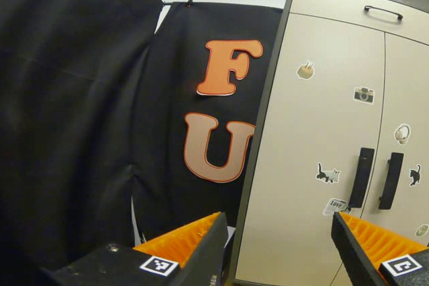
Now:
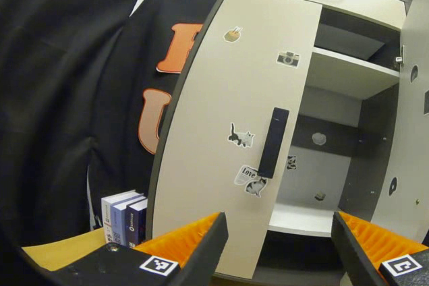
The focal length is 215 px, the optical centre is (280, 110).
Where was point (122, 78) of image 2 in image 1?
[157, 102]
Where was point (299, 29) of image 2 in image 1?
[368, 61]
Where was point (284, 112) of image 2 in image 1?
[370, 151]
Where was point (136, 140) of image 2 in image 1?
[182, 165]
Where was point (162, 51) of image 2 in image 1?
[200, 72]
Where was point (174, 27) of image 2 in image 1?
[208, 44]
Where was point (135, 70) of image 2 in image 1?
[171, 92]
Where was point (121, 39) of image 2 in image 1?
[149, 60]
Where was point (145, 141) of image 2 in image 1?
[193, 166]
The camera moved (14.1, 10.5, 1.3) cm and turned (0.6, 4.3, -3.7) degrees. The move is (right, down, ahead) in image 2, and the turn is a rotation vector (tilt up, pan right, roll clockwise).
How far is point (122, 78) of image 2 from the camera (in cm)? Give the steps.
In image 1: (157, 102)
Lens distortion: too large to triangulate
Estimated depth ≈ 85.1 cm
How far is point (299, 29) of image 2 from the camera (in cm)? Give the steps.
In image 1: (368, 61)
Lens distortion: too large to triangulate
Estimated depth ≈ 48.5 cm
